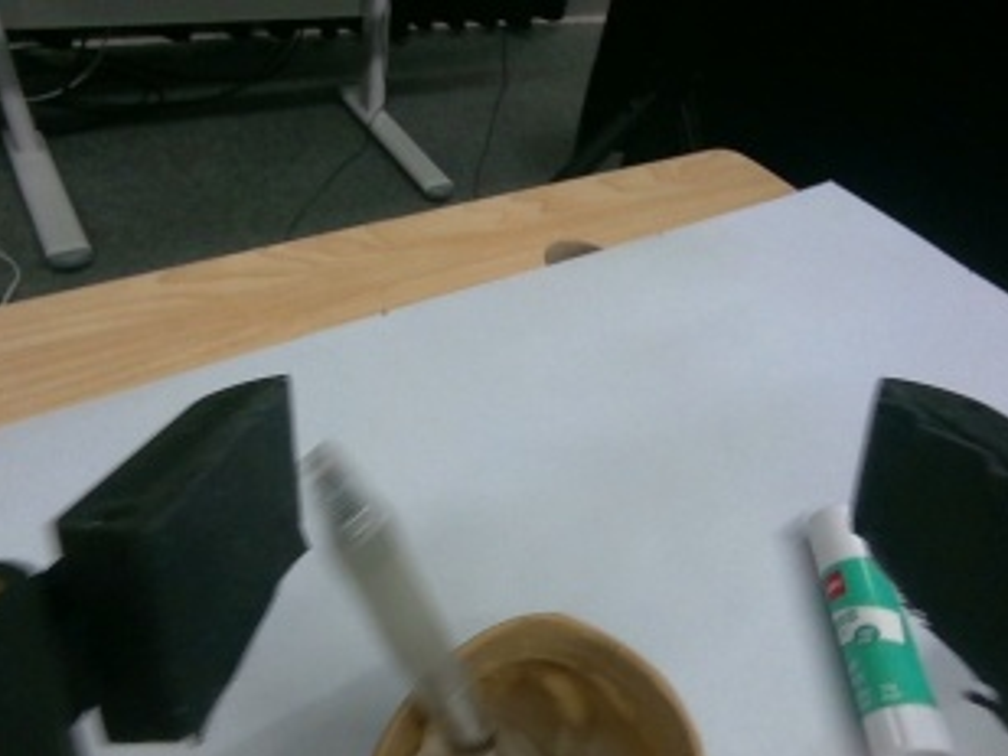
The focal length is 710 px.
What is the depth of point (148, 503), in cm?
6.3
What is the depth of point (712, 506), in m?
0.31
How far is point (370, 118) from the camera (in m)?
1.70
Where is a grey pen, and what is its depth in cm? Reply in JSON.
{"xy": [432, 676], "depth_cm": 15.4}
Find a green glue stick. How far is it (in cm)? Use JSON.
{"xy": [895, 698], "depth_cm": 23.6}
